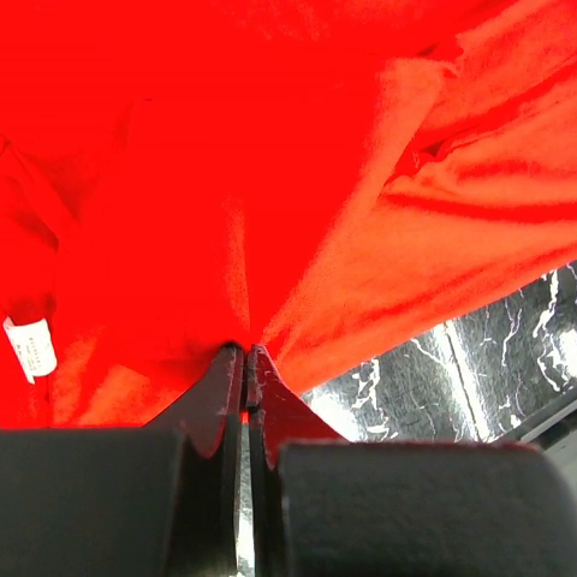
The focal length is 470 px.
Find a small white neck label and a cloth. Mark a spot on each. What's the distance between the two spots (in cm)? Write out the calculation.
Small white neck label: at (30, 339), depth: about 20.4 cm
Cloth: at (308, 179), depth: about 21.1 cm
Offset in the image plane: about 14.1 cm
Depth offset = 21.1 - 20.4 = 0.7 cm
Straight-line distance = sqrt(offset in the image plane^2 + depth offset^2) = sqrt(14.1^2 + 0.7^2) = 14.1 cm
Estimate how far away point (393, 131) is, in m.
0.21
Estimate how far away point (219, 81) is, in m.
0.21
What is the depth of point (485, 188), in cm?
26.4
